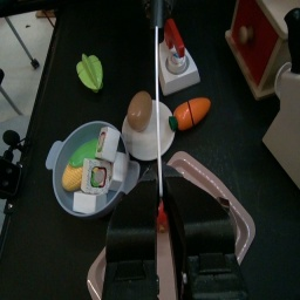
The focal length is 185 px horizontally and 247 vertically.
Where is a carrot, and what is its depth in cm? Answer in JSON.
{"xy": [191, 113], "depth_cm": 31.9}
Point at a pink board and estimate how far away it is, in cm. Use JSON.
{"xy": [209, 176], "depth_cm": 29.1}
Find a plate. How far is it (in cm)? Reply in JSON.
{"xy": [143, 144], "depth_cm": 33.6}
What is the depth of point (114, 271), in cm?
6.8
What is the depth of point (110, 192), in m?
0.286
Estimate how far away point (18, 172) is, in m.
0.339
